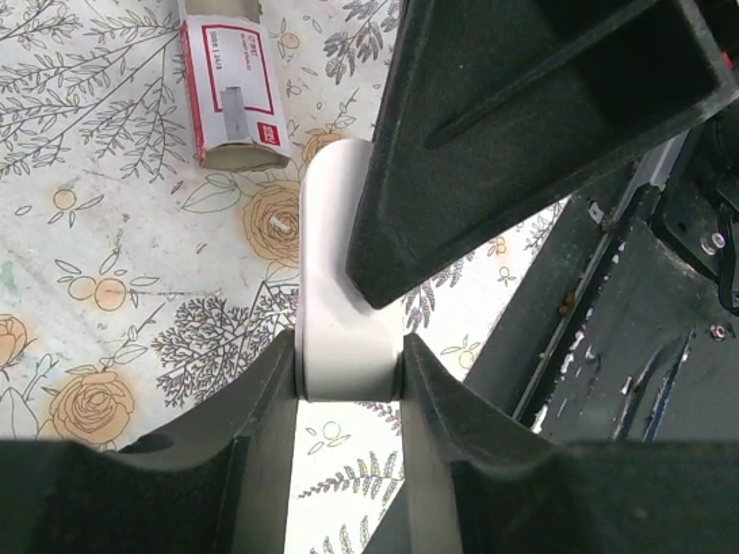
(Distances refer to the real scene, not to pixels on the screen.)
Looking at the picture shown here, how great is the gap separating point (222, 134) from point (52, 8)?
0.095 m

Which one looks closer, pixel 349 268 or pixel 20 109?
pixel 349 268

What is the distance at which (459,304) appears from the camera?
0.255 meters

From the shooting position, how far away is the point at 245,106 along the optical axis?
0.221 m

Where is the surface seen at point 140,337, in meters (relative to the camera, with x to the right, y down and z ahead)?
(-0.087, 0.023, 0.199)

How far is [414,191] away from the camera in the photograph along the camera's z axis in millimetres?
108

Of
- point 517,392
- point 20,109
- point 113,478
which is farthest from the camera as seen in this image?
point 517,392

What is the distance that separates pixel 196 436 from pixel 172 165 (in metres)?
0.174

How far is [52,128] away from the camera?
208 millimetres

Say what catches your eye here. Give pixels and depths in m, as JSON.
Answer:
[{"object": "stapler", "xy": [329, 332], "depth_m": 0.117}]

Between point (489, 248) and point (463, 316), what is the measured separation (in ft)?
0.135

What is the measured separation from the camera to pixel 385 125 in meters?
0.106

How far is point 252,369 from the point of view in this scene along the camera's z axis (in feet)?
0.353

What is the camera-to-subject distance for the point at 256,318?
0.217m

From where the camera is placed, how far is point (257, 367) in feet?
0.355

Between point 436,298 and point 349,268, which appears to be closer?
point 349,268

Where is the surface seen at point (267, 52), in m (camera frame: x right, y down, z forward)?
(-0.047, -0.102, 0.238)
